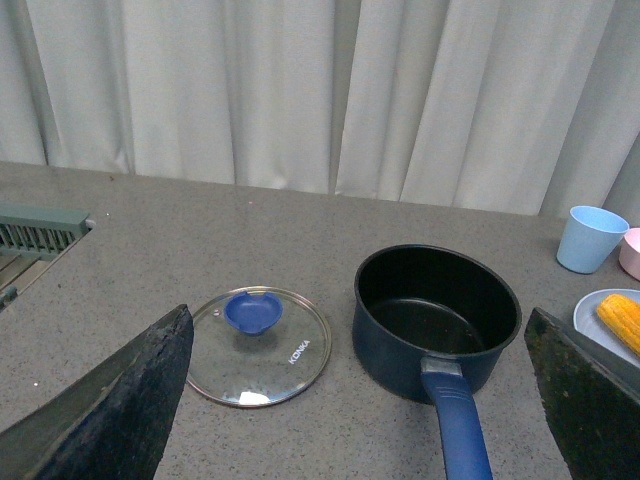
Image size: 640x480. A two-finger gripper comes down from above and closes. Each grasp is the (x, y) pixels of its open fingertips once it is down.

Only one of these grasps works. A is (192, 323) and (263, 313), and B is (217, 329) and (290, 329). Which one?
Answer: B

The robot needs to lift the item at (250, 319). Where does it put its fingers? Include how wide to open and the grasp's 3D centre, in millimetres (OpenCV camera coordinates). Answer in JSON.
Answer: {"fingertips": [[215, 333], [291, 327]], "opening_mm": 82, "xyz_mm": [-71, 91, 432]}

